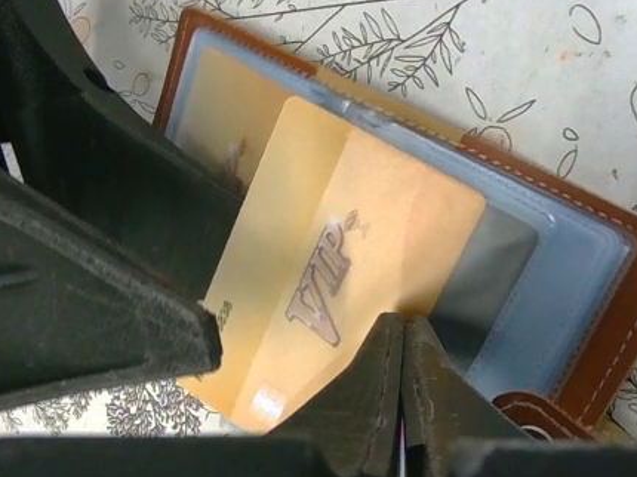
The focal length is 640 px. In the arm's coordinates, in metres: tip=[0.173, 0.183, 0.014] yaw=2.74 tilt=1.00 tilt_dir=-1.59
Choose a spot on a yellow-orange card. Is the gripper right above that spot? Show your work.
Yellow-orange card: pixel (351, 262)
Spot straight below the gripper: (430, 327)
Offset right in the image ≈ -0.013 m
Offset up in the image ≈ 0.016 m
Image right, in the arm's axes = (cos(yaw), sin(yaw)) = (cos(2.74), sin(2.74)) = (-0.920, 0.391)
Image up, in the arm's axes = (-sin(yaw), cos(yaw)) = (-0.391, -0.920)
Move = offset right × image right + offset up × image up = -0.013 × (-0.920, 0.391) + 0.016 × (-0.391, -0.920) = (0.006, -0.020) m
Target = tip + move = (0.173, 0.183) + (0.006, -0.020) = (0.179, 0.163) m
Length of the move = √(0.006² + (-0.020)²) = 0.021 m
Lined up (within 0.02 m)? 0.021 ≥ 0.02, so no
